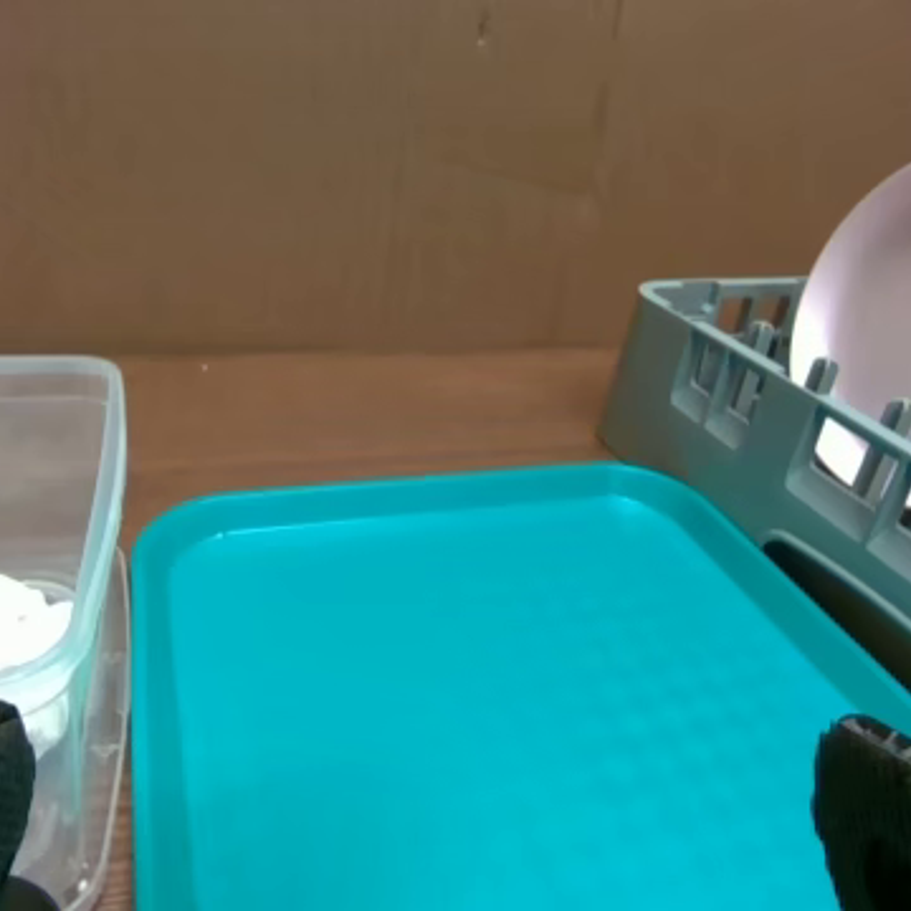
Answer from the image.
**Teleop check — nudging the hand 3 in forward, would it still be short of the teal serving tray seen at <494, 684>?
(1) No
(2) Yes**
(2) Yes

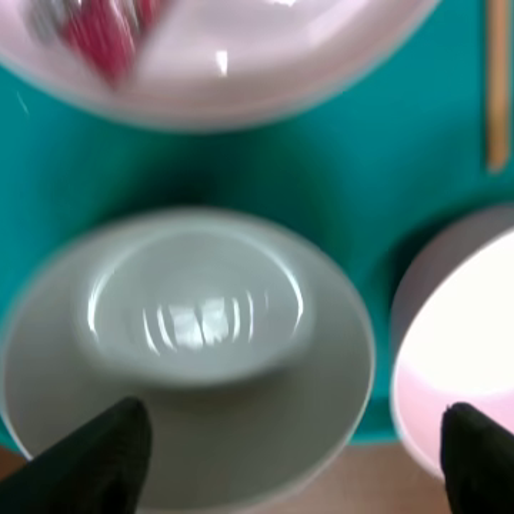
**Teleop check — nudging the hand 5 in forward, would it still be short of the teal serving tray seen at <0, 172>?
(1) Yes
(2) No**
(2) No

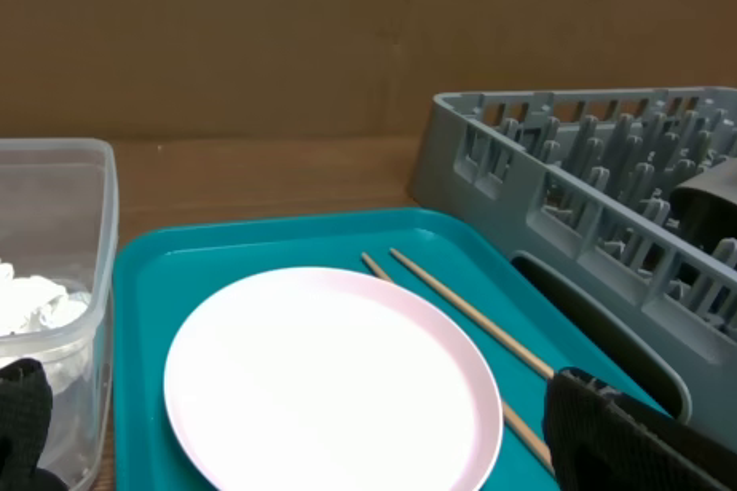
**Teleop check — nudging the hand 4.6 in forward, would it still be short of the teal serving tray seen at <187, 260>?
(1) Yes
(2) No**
(1) Yes

